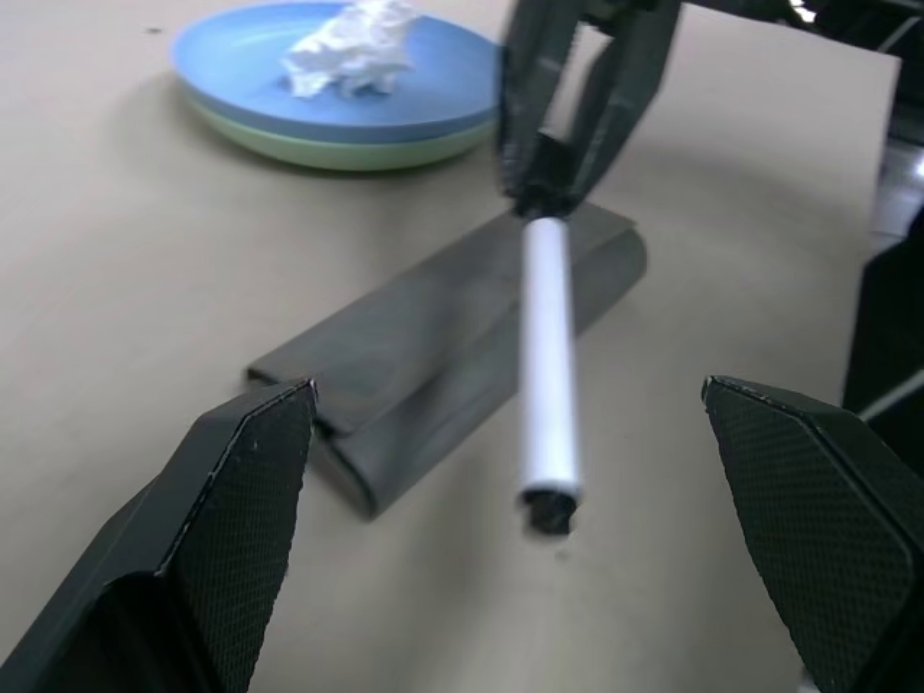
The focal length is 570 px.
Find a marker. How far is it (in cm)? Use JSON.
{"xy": [547, 361], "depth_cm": 11.7}
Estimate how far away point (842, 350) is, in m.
0.23
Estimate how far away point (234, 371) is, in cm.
18.2
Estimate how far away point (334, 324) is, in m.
0.16
